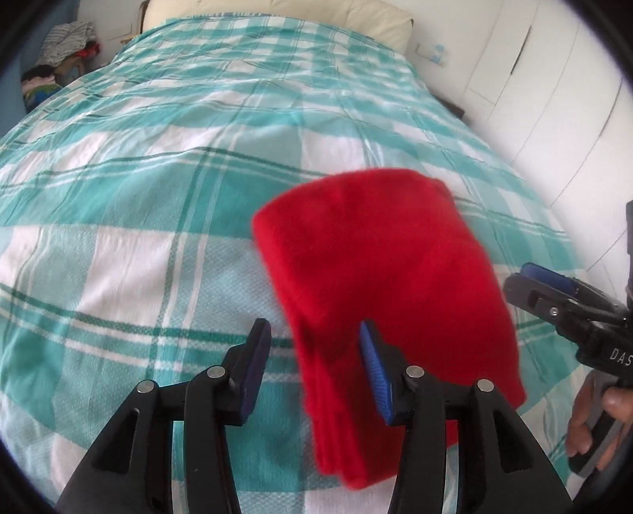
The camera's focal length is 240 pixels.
Measured from the camera, the farther of the spot at pixel (203,252) and the spot at pixel (289,73) is the spot at pixel (289,73).
The camera is separated from the folded red fleece garment at (380,277) by 15cm.
The distance from the spot at pixel (156,379) to the spot at pixel (323,443) is 10cm.
When the spot at pixel (296,404) and the spot at pixel (246,327) are compared by camera distance, the farther is the spot at pixel (246,327).
